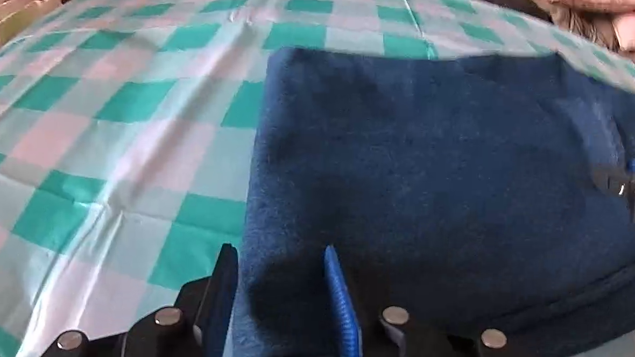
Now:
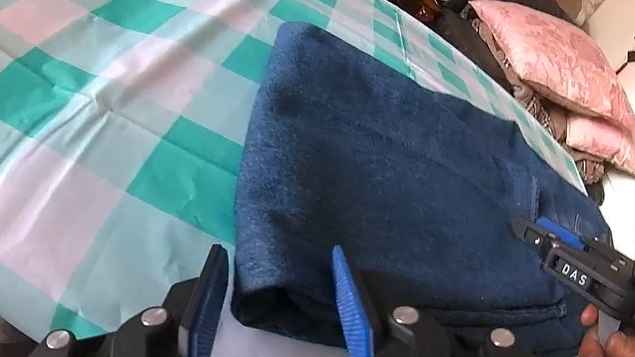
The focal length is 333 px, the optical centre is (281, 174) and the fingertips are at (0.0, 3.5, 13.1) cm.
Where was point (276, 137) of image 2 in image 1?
[270, 193]
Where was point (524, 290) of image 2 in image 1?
[613, 253]
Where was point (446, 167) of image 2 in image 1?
[488, 140]
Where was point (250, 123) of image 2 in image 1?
[249, 182]
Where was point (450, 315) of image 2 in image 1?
[521, 315]
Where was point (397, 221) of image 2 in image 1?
[434, 232]
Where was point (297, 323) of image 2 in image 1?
out of view
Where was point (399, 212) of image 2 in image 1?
[436, 220]
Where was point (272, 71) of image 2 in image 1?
[263, 114]
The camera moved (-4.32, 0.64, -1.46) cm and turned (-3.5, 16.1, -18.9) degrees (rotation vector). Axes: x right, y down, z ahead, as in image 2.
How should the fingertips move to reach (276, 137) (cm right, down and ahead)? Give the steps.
Same point in image 1: (270, 193)
Lens distortion: small
Without the rotation = (270, 193) rotated by (3.5, -16.1, 18.9) degrees = (172, 153)
Disparity in x = 172 - 276 = -104 px
Pixels from centre = 172 - 281 = -109 px
Depth = (focal length * move right - pixels from centre * move ahead) / disparity = (333 * (-4.32) - (-109) * (-1.46)) / (-104) = (-1438.56 - 159.14) / (-104) = -1597.7 / (-104) = 15.4 cm
Right of the camera = (x - centre x) * depth / focal length = (276 - 281) * 15.4 / 333 = -0.2 cm
Down from the camera = (y - centre y) * depth / focal length = (137 - 174) * 15.4 / 333 = -1.7 cm
From the fingertips = (right, down, depth) - fingertips = (-0.2, -1.7, 15.4) - (0.0, 3.5, 13.1) = (-0.2, -5.2, 2.3) cm
Is that point where the fingertips would close? no
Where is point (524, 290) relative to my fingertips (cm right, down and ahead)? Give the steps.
Same point in image 1: (613, 253)
Lens distortion: too large to triangulate
Estimated depth ~ 18.0 cm
Right of the camera ~ 17.4 cm
Down from the camera ~ 8.3 cm
From the fingertips = (right, down, depth) - fingertips = (17.4, 8.3, 18.0) - (0.0, 3.5, 13.1) = (17.4, 4.8, 4.9) cm
Is that point where the fingertips would close? no
